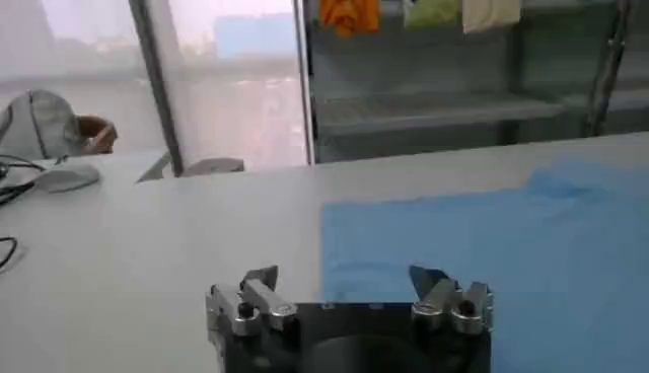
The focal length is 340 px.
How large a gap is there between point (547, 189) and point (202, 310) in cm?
47.8

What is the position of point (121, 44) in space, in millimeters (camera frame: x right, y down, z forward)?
(-936, -672, 1519)

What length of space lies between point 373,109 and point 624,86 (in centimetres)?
109.4

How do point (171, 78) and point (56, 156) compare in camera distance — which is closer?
point (56, 156)

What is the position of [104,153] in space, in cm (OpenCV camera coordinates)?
(-81.7, -13.8, 122.9)

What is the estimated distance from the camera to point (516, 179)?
0.51 metres

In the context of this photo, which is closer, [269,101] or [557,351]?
[557,351]

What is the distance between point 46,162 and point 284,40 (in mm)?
1096

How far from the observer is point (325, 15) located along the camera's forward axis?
1.00 metres

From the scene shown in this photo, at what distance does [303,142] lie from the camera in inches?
67.89

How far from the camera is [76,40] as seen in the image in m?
1.50

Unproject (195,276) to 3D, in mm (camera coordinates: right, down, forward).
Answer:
(-138, 90, 353)

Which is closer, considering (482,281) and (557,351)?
(557,351)

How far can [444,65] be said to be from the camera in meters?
1.45

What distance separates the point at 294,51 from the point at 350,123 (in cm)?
62.0

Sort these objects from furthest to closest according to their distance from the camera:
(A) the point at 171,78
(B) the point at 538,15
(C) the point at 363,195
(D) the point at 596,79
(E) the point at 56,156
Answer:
(A) the point at 171,78
(B) the point at 538,15
(E) the point at 56,156
(D) the point at 596,79
(C) the point at 363,195

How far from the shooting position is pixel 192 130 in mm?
1686

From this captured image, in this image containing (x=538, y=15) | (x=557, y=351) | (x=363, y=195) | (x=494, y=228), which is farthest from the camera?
(x=538, y=15)

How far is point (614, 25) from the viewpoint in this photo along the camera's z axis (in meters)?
1.02

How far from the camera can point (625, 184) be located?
0.47 m

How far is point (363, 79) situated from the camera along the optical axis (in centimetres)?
144.7

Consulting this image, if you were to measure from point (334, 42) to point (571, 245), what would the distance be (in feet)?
4.07

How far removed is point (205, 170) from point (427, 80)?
1073 millimetres
